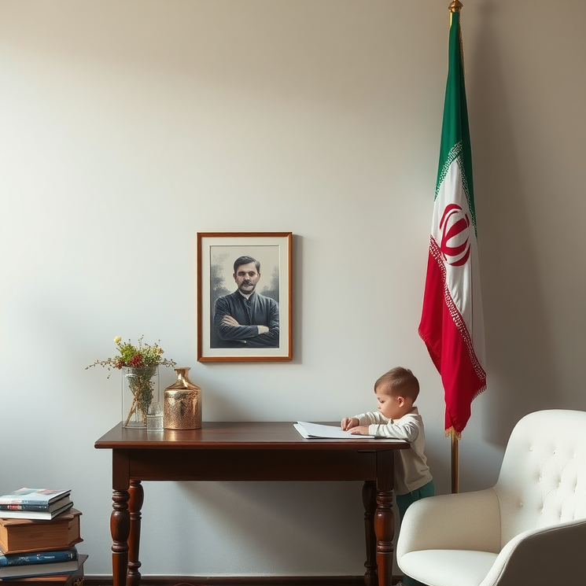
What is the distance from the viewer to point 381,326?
124 inches

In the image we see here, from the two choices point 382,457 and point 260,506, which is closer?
point 382,457

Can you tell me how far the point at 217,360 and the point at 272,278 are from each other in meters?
0.45

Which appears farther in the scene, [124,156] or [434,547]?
[124,156]

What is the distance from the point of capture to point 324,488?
3108mm

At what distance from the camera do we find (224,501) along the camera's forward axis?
10.1ft

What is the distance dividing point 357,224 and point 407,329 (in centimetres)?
52

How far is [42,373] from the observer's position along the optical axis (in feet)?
9.98

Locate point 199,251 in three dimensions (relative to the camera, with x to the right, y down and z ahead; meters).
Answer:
(-0.42, -0.19, 3.07)

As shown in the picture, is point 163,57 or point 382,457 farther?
point 163,57

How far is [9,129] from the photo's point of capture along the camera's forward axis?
3.06 metres

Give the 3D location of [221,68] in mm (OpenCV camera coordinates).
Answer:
(-327, -1023, 3131)

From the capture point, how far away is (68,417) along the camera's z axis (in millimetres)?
3044

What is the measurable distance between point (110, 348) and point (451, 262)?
1550 mm

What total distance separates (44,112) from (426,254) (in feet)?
6.06

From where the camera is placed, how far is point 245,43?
3.14 metres

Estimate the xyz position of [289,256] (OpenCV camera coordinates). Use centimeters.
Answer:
(-2, -16, 309)

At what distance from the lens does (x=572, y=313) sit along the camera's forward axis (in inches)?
126

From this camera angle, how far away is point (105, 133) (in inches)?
121

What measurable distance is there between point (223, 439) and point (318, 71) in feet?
5.61

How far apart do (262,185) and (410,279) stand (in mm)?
795
